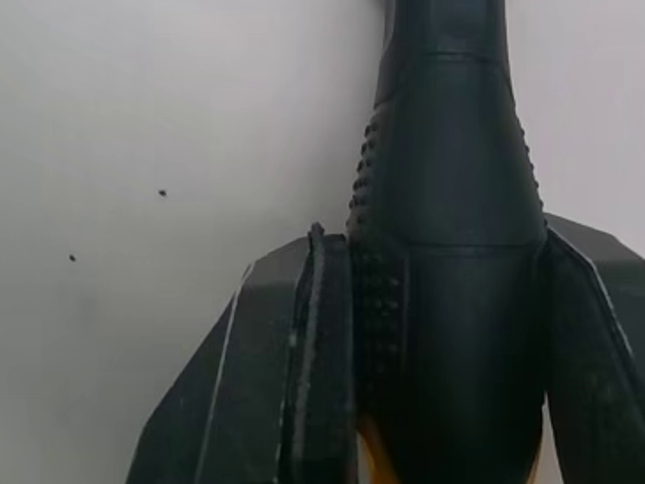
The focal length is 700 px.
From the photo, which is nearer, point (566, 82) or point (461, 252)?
point (461, 252)

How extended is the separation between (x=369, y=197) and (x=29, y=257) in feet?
0.178

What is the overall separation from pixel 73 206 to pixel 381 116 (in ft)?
0.163

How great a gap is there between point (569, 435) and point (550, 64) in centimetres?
5.3

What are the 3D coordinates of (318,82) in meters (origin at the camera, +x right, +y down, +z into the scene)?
(-0.001, -0.024, 0.102)

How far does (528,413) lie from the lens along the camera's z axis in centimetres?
7.9

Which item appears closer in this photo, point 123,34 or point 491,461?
point 491,461

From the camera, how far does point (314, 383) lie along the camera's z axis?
0.064 m

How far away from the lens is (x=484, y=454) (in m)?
0.078

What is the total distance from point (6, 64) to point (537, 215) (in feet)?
0.272

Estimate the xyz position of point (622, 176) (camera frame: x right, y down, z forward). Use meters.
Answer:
(0.043, -0.009, 0.097)

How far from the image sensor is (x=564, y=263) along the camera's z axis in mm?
77

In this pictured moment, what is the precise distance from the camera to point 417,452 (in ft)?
0.262

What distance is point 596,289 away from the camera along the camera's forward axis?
70 mm

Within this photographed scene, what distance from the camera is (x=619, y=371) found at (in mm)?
62

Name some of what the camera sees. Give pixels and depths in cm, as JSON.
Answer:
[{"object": "loose screwdriver", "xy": [443, 85], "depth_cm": 8.2}]

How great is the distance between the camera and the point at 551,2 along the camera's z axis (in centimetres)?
9.9
